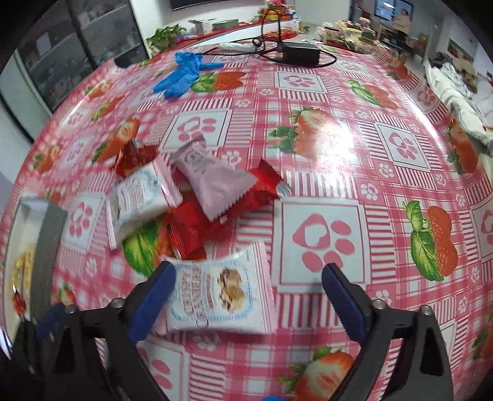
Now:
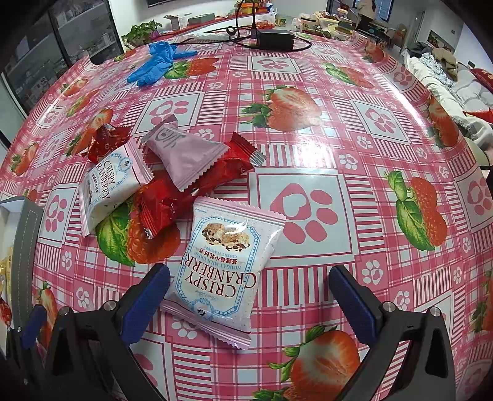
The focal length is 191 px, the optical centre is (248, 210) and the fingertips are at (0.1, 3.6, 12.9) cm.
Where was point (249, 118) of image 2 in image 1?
[276, 142]
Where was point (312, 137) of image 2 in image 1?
[336, 165]
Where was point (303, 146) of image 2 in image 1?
[327, 175]
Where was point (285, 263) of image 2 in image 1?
[302, 289]
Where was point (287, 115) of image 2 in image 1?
[313, 140]
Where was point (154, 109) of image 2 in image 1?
[182, 124]
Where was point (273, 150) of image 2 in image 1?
[299, 179]
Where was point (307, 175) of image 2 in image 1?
[329, 206]
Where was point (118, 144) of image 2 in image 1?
[146, 160]
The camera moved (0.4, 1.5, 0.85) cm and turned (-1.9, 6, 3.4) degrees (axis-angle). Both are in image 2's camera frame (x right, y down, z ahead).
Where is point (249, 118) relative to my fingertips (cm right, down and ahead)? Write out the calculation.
Same point in image 1: (276, 142)
Lens distortion: too large to triangulate
Depth by eye ≈ 16.6 cm
Right of the camera ≈ 0.1 cm
Down from the camera ≈ -8.7 cm
Offset = (right, down, depth) − fingertips = (0.1, -8.7, 16.6) − (0.1, 3.6, 12.9) = (0.0, -12.3, 3.7) cm
Between the fingers? no
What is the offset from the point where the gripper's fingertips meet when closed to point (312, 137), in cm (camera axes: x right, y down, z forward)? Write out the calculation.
Same point in image 1: (336, 165)
Lens distortion: too large to triangulate
Depth by eye ≈ 15.7 cm
Right of the camera ≈ 5.9 cm
Down from the camera ≈ -6.6 cm
Offset = (right, down, depth) − fingertips = (5.9, -6.6, 15.7) − (0.1, 3.6, 12.9) = (5.8, -10.2, 2.8) cm
Between the fingers? no
